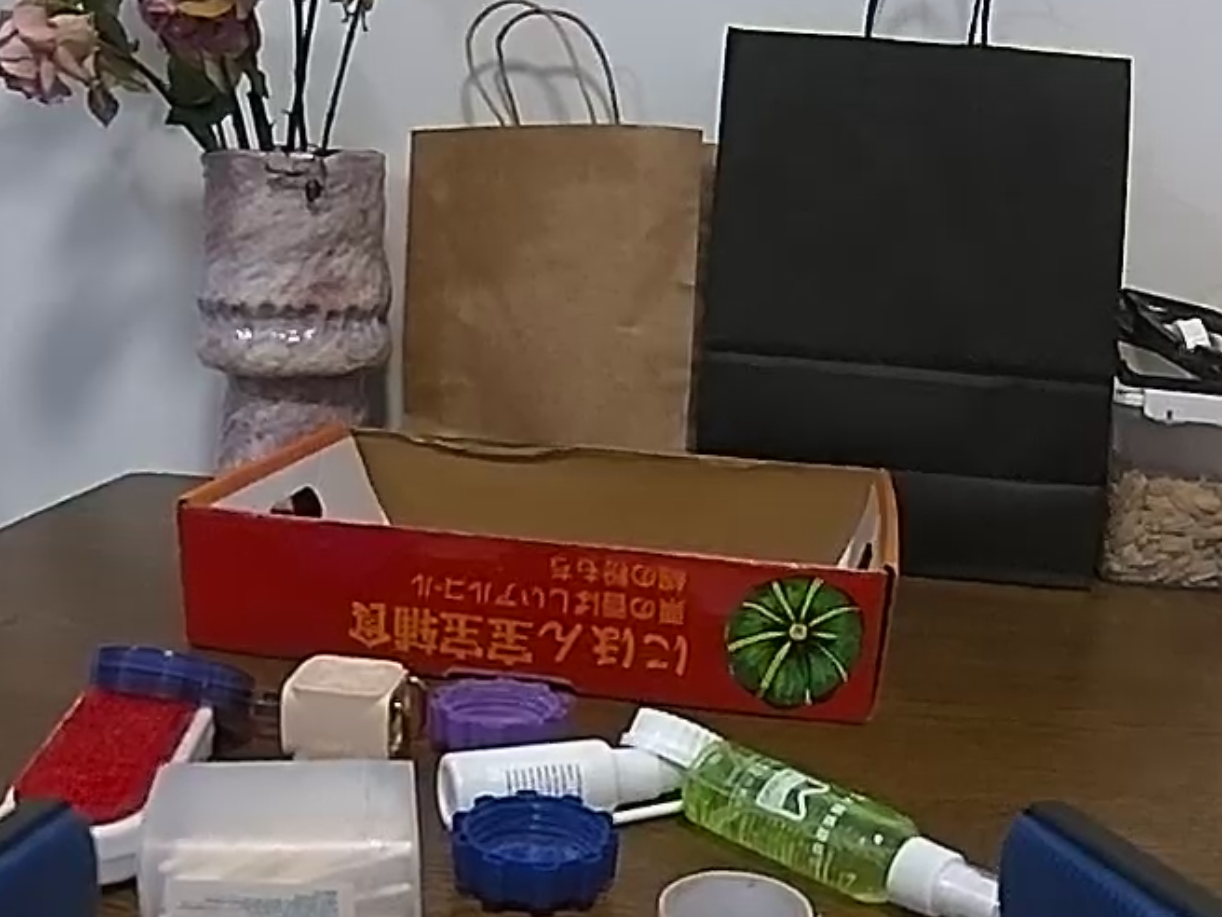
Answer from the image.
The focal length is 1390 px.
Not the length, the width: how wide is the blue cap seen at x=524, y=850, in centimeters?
Something like 5.2 centimeters.
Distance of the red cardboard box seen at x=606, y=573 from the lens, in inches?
Roughly 23.4 inches.
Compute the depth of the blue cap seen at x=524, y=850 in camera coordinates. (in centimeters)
Its depth is about 42.3 centimeters.
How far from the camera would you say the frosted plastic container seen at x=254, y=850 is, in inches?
Maybe 15.1 inches.
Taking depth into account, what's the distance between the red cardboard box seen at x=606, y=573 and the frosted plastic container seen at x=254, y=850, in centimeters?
Approximately 24.5 centimeters.
